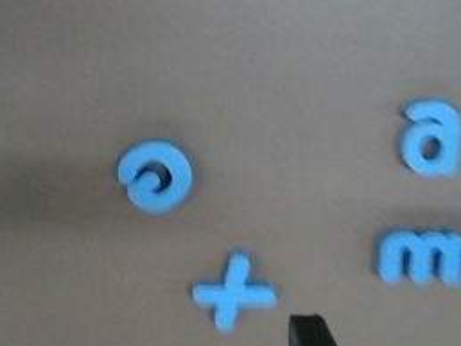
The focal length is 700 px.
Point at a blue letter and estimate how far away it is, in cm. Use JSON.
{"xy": [436, 121], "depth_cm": 30.2}
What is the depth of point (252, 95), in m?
0.307
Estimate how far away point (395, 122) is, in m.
0.307
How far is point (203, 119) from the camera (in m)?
0.310
